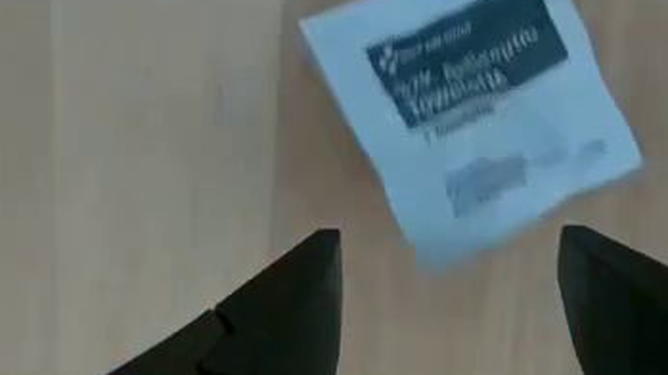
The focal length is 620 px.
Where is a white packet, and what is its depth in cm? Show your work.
Pixel: (454, 56)
Endpoints: (365, 148), (590, 42)
Apparent size = sqrt((590 - 365)**2 + (148 - 42)**2) = 249 px
Real size ~ 4.7 cm
Depth = focal length * real size / apparent size = 620 * 4.7 / 249 = 11.7 cm
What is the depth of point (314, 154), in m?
0.124
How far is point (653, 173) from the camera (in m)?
0.122
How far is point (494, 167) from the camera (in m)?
0.120
